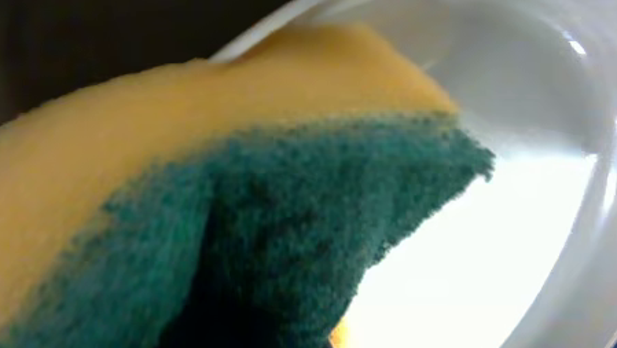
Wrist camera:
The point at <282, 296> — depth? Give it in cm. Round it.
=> 7
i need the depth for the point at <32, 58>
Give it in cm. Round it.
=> 6
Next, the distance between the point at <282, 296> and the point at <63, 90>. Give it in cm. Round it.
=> 5
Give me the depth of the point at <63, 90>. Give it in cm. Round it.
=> 7
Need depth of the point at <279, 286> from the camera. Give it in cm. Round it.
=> 7
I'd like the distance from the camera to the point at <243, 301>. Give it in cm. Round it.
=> 7
